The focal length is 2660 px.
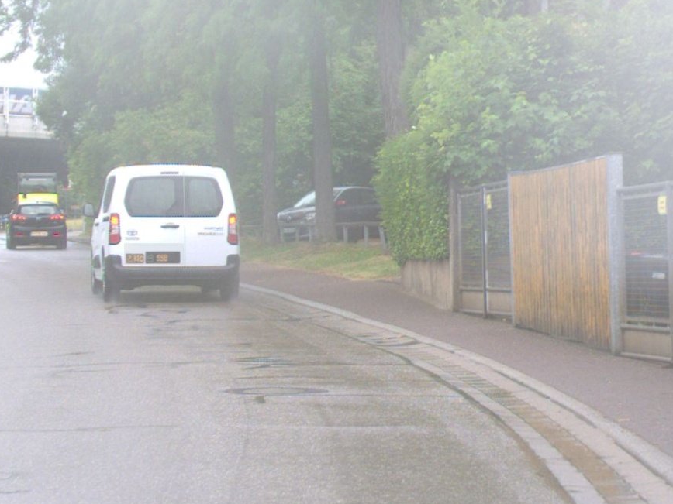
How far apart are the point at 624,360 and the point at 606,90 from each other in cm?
902

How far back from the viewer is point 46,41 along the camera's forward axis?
7145cm

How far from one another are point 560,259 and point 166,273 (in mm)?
9775

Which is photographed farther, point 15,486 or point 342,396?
point 342,396

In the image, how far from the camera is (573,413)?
55.6ft

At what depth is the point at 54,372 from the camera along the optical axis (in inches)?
835

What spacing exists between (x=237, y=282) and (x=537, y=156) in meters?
6.01

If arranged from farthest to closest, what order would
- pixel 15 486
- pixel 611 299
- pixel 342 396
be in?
pixel 611 299 > pixel 342 396 > pixel 15 486

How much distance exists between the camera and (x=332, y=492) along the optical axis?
12.8 meters

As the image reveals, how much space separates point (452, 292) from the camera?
105 feet

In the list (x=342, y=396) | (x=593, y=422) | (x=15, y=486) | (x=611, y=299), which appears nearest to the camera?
(x=15, y=486)

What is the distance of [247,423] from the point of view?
645 inches

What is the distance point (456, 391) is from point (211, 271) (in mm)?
15460

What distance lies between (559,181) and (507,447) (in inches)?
420

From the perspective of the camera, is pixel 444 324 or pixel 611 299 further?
pixel 444 324

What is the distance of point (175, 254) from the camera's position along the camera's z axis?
34147mm

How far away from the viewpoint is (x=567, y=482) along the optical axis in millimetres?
13013

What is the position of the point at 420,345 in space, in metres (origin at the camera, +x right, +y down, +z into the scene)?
(0.78, 0.87, 24.74)

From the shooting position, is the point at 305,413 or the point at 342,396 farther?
the point at 342,396

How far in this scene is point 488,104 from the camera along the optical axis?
30414 millimetres

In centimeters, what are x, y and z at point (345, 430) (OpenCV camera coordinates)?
(5, 104, 1570)

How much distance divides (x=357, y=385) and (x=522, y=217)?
8784 mm

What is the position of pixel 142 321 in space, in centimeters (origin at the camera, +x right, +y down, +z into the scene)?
(-208, 74, 2861)
